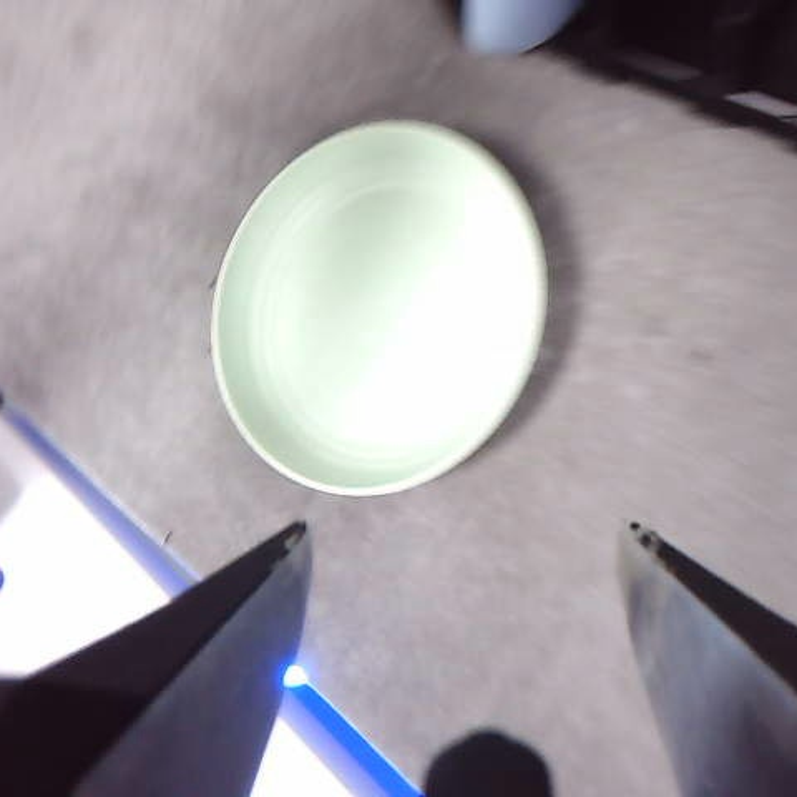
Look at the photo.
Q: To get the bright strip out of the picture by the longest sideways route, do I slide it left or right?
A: right
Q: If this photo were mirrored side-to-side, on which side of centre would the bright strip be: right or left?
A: right
